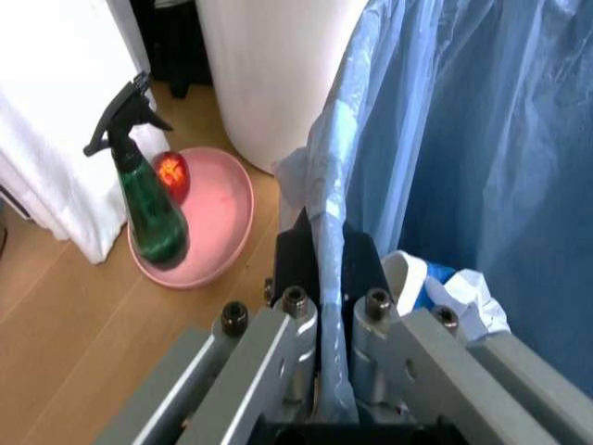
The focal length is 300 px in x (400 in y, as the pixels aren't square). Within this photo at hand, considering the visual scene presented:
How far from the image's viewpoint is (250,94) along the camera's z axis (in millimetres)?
467

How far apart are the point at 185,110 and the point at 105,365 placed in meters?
0.40

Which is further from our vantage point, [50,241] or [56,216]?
[50,241]

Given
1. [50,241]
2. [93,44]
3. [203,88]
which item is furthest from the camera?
[203,88]

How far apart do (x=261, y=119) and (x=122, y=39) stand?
0.21 meters

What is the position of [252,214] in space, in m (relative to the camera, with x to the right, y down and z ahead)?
(-0.068, -0.009, 0.502)

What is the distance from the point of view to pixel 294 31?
1.256ft

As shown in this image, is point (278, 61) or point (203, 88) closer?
point (278, 61)

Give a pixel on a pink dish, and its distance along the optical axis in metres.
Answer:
(218, 217), 0.516 metres

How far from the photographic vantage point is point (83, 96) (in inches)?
15.43

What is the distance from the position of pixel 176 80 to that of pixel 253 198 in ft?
1.06

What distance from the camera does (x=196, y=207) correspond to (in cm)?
52.7

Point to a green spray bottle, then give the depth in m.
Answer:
(148,209), 0.424 m

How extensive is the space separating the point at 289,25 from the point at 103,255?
15.63 inches

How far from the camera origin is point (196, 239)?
19.78 inches

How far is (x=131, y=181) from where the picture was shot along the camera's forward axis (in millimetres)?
392

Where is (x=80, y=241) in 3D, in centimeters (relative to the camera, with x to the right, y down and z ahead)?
(-32.7, 2.2, 46.0)

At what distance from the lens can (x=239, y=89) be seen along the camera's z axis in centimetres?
47.3

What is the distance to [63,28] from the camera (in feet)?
1.15

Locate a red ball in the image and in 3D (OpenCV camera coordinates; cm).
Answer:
[172, 172], at (-19.5, -5.9, 48.6)
